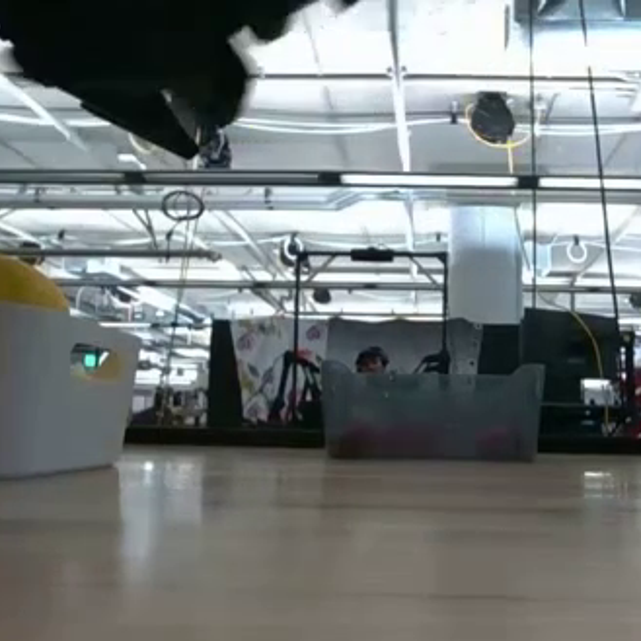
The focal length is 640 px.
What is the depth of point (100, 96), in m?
0.347
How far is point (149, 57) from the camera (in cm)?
25.7
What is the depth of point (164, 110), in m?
0.360
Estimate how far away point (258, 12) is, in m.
0.260
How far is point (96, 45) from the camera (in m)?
0.247
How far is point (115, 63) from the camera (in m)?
0.250
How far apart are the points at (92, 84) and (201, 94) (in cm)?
4.5
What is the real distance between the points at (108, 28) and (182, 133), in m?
0.116
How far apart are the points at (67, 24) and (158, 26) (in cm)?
3.5
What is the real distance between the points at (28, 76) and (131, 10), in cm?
5.2
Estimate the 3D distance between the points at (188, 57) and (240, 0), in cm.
3.4
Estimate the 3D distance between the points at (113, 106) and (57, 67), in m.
0.121
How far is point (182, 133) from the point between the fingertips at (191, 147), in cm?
2.2
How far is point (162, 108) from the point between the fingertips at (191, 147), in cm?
3.2
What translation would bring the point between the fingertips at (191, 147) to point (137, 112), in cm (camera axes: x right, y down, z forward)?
-1.9, -0.9, -3.2
